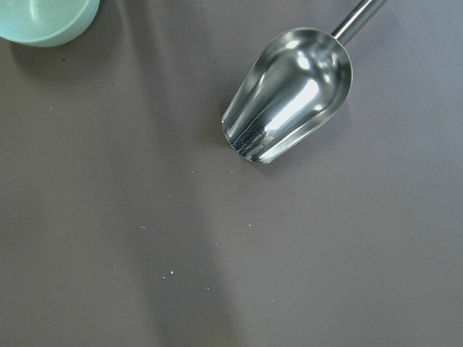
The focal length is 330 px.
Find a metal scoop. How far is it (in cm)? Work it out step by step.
Location: (289, 95)
Edge pixels: (267, 44), (344, 100)
Size in pixels = sqrt((344 - 267)^2 + (100 - 44)^2) = 95 px
Physical size ≈ 9.5 cm
Distance from the camera = focal length * physical size / size in pixels = 330 * 9.5 / 95 = 33.0 cm
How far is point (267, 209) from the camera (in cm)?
37.2
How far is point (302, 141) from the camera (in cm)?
37.1
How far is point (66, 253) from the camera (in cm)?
38.5
